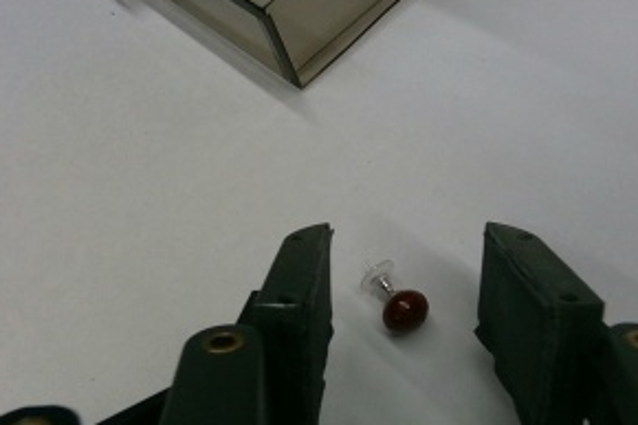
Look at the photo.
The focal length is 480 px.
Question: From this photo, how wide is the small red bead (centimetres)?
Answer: 1.0cm

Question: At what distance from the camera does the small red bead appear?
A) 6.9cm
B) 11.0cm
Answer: B) 11.0cm

